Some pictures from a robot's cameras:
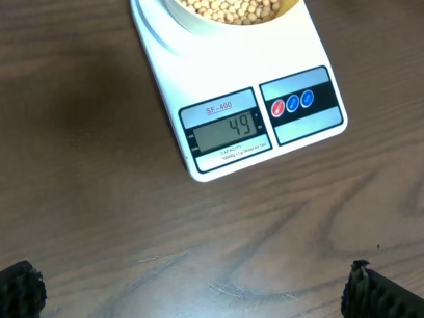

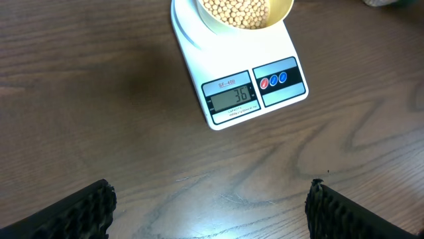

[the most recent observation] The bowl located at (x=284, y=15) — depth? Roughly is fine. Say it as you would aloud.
two hundred thirty-four millimetres
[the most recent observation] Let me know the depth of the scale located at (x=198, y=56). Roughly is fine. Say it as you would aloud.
two hundred seventy-five millimetres
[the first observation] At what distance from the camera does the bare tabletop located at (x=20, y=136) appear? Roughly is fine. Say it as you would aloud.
two hundred sixty-four millimetres
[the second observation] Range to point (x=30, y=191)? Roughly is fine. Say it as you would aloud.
two hundred forty-two millimetres
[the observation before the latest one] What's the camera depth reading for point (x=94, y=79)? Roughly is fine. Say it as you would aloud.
two hundred eighty-four millimetres
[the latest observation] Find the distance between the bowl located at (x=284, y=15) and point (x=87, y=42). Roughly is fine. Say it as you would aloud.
two hundred forty-seven millimetres
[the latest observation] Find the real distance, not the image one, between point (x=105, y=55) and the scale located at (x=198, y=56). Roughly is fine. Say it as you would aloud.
one hundred twenty-two millimetres
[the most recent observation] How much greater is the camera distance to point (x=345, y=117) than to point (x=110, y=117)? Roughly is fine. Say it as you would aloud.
fifty-three millimetres
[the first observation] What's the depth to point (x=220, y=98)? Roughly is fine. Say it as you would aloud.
two hundred seventy-nine millimetres
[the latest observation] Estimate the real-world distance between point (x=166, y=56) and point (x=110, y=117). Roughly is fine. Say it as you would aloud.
one hundred nine millimetres
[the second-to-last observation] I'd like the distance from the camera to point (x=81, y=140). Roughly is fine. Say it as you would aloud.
two hundred seventy-two millimetres
